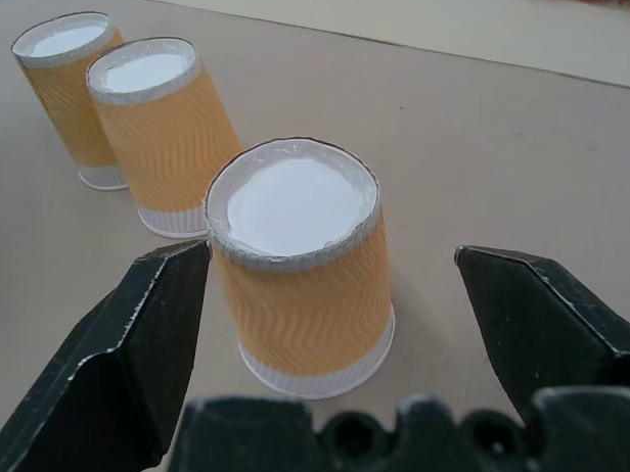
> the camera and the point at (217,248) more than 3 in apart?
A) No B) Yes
B
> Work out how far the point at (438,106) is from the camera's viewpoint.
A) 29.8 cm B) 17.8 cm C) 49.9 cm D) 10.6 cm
A
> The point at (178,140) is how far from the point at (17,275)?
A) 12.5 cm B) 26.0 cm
A
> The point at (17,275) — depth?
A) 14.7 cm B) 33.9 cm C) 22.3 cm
C
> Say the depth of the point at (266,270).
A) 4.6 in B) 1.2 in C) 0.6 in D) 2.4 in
A
